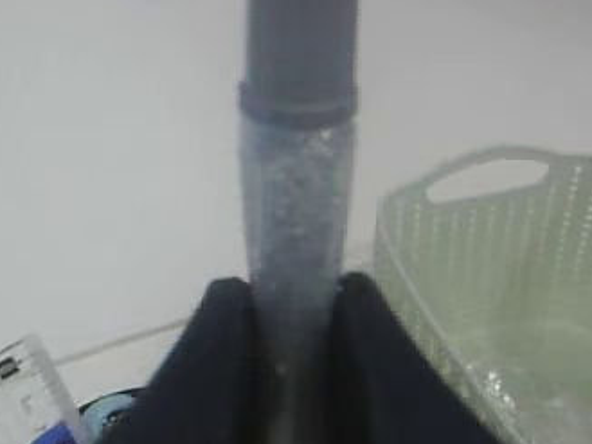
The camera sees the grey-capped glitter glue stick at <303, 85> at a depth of 96 millimetres.
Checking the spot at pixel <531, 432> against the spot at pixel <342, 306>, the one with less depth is the spot at pixel <342, 306>.
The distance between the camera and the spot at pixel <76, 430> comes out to 253 millimetres.
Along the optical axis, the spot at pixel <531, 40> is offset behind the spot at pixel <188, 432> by 667 millimetres.
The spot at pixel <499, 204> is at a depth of 435 millimetres.
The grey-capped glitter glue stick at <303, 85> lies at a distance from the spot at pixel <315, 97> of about 2 millimetres.
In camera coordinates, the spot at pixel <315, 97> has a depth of 97 millimetres.
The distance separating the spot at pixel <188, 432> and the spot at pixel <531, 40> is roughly 721 millimetres.
